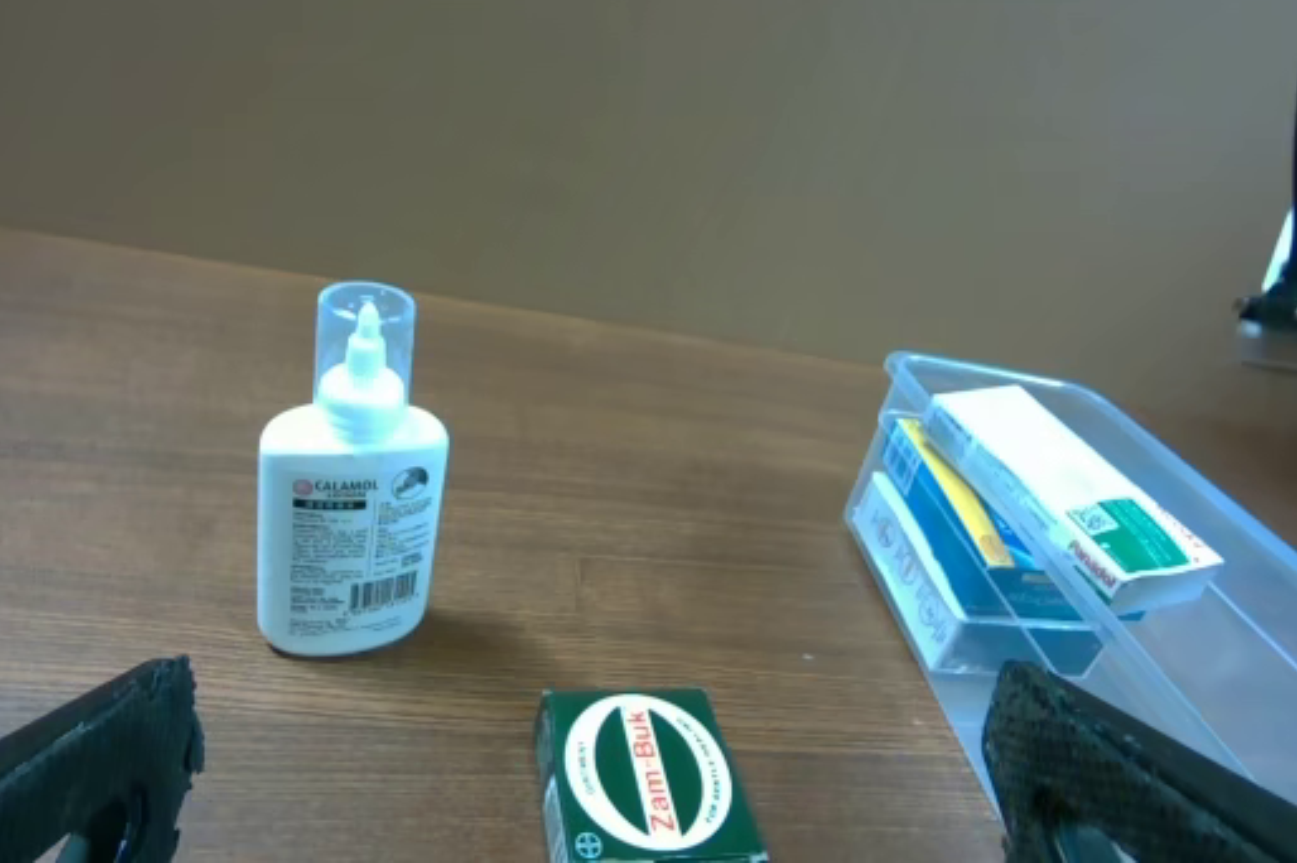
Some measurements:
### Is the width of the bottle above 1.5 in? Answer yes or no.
Yes.

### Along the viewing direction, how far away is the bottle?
The bottle sits about 10.3 in away.

